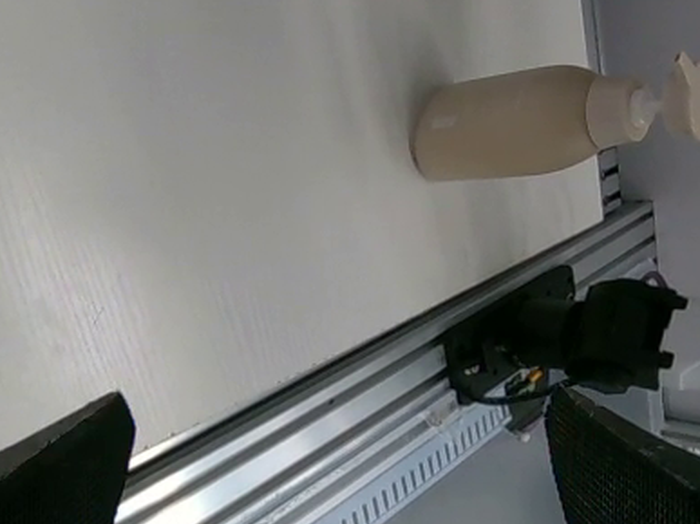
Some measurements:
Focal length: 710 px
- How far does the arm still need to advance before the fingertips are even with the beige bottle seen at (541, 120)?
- 12.7 inches
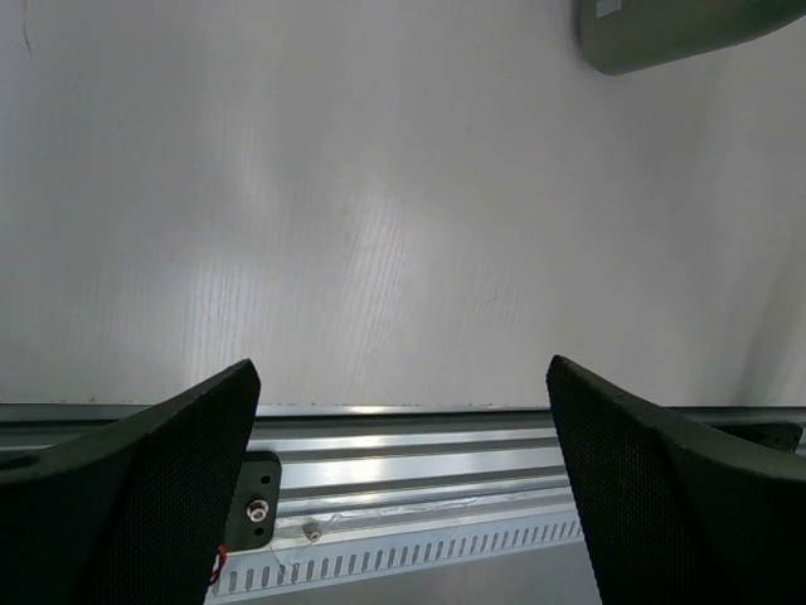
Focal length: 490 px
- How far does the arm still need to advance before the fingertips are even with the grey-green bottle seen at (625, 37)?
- 8.9 inches
